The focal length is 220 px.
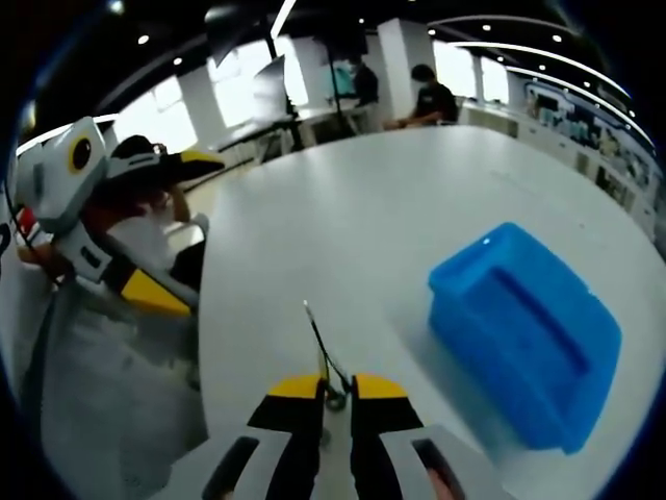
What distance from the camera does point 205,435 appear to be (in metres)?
0.130

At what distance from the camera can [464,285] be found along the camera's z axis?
17.2 centimetres

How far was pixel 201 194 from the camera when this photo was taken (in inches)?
115.97

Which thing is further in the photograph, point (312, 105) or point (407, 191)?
point (312, 105)

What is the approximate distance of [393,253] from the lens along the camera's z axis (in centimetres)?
23.7

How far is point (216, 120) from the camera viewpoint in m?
2.851

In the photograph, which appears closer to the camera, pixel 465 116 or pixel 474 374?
pixel 474 374

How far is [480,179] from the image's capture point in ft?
1.102

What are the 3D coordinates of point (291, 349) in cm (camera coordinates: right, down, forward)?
(-3.7, 7.0, 17.7)

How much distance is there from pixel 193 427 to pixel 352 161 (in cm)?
54.4

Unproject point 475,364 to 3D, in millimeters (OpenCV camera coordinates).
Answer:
(98, 68, 122)

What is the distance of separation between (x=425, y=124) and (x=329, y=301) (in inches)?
75.68

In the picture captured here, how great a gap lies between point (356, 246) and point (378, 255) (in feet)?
0.100

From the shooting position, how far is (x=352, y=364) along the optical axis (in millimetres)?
159

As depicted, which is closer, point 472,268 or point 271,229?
point 472,268

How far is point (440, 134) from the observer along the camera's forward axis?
0.599 metres

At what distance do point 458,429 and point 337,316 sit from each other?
0.459ft

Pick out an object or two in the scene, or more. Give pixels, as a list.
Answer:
- blue container (526, 331)
